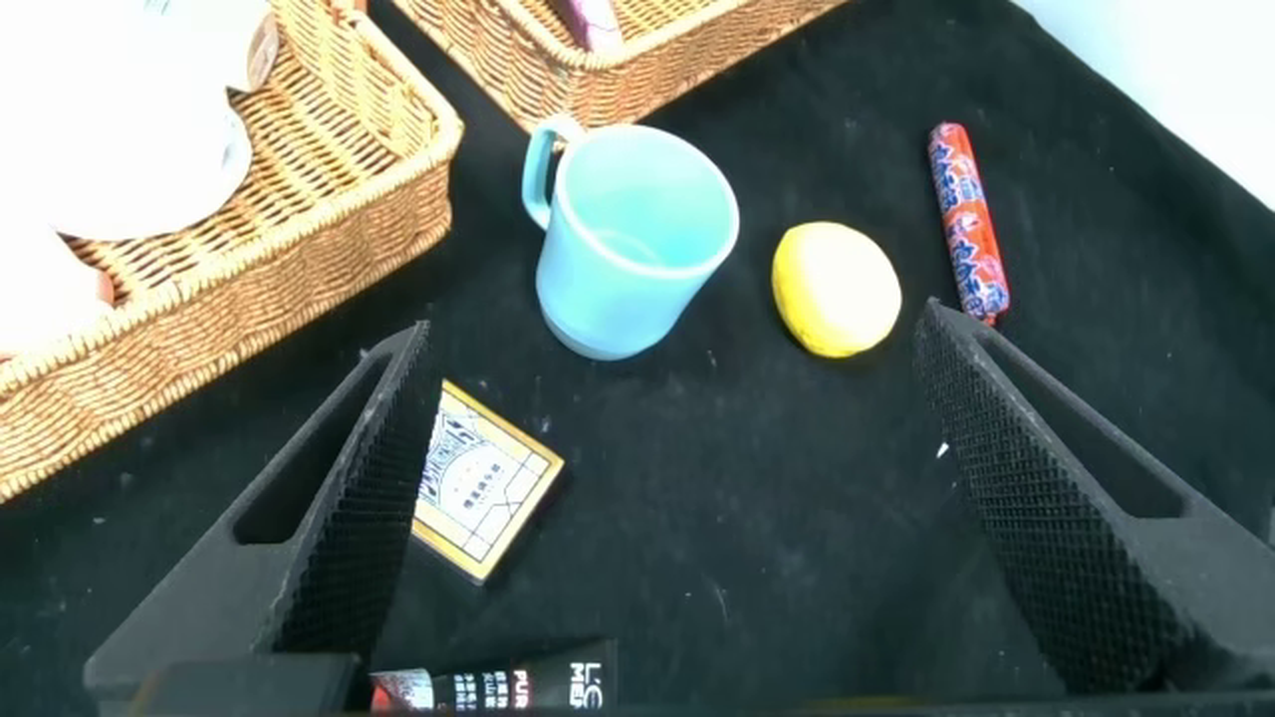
<question>the lemon, width
(in centimeters) Roughly is fine.</question>
<answer>6 cm</answer>
<question>If I'm looking through this camera, how far away is the lemon? (in centimeters) Roughly is fine.</question>
<answer>34 cm</answer>
<question>From the camera, how far is the blue cup? (in centimeters) Roughly is fine.</question>
<answer>32 cm</answer>
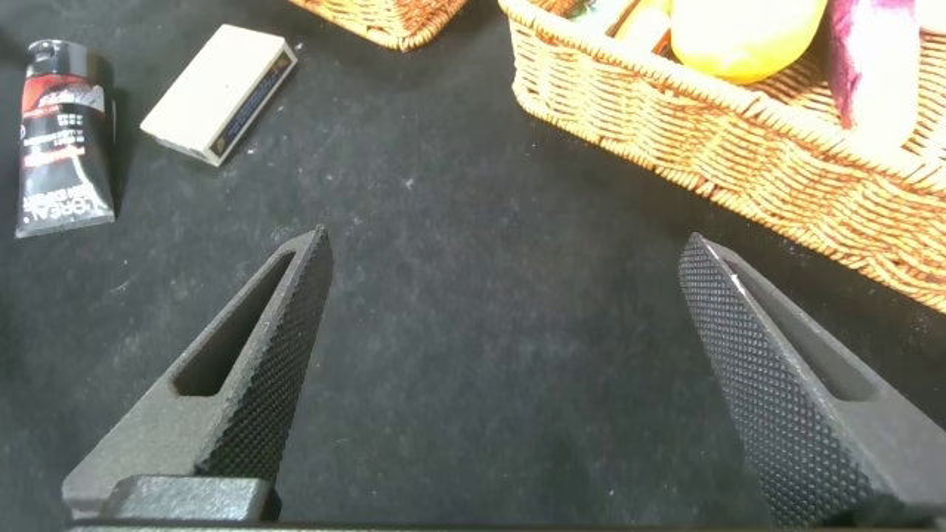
<question>If I'm looking through this camera, how far away is the lemon? (in centimeters) Roughly is fine.</question>
<answer>22 cm</answer>
<question>From the camera, how far is the box near (198,120)? (in centimeters) Roughly is fine.</question>
<answer>30 cm</answer>
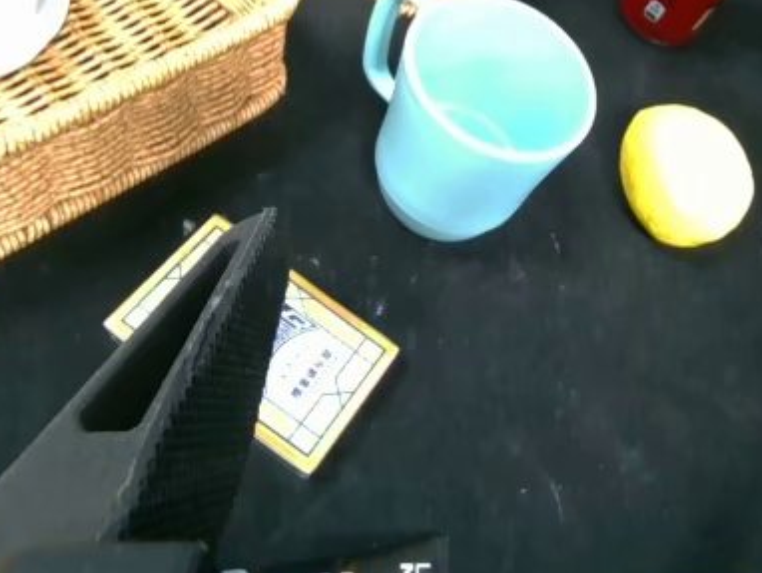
<question>If I'm looking through this camera, how far away is the lemon? (in centimeters) Roughly is fine.</question>
<answer>33 cm</answer>
<question>From the camera, how far is the blue cup? (in centimeters) Roughly is fine.</question>
<answer>30 cm</answer>
